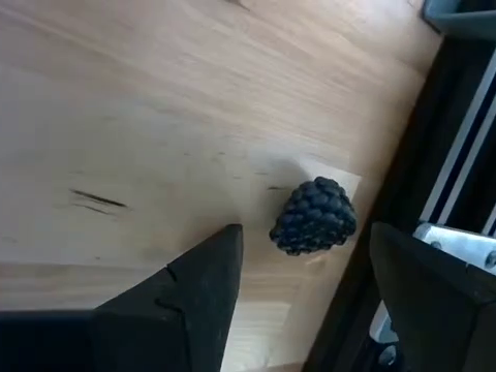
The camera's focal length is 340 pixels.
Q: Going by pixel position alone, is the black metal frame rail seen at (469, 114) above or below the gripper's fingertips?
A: Above.
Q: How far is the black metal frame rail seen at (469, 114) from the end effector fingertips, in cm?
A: 6.9 cm.
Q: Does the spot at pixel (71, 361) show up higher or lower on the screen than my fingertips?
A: Lower.
